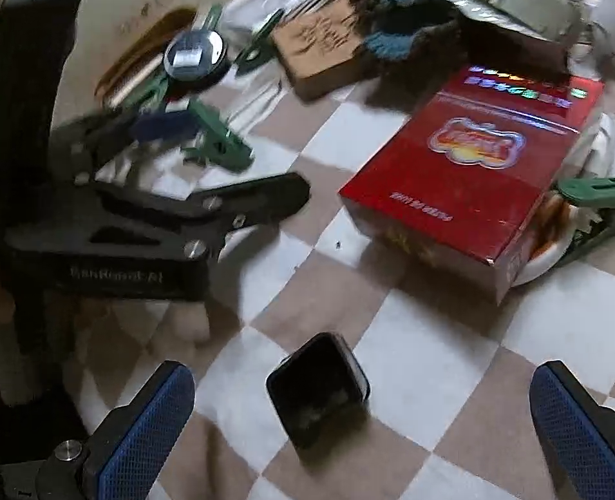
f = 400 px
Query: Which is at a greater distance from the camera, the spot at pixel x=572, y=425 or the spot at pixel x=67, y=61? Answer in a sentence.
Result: Of the spot at pixel x=572, y=425 and the spot at pixel x=67, y=61, the one sitting further away is the spot at pixel x=67, y=61.
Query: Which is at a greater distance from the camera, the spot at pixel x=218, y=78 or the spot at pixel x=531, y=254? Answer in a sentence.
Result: Of the spot at pixel x=218, y=78 and the spot at pixel x=531, y=254, the one sitting further away is the spot at pixel x=218, y=78.
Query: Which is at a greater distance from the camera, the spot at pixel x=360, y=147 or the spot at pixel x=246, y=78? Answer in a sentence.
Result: Of the spot at pixel x=360, y=147 and the spot at pixel x=246, y=78, the one sitting further away is the spot at pixel x=246, y=78.
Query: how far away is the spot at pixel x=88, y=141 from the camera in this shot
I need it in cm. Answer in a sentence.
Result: In camera coordinates, the spot at pixel x=88, y=141 has a depth of 18.2 cm.
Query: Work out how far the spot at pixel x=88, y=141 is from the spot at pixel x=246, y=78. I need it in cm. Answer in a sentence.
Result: The Euclidean distance from the spot at pixel x=88, y=141 to the spot at pixel x=246, y=78 measures 11.2 cm.
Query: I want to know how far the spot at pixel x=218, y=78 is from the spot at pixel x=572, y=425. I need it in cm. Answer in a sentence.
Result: The spot at pixel x=218, y=78 and the spot at pixel x=572, y=425 sit about 27.9 cm from each other.
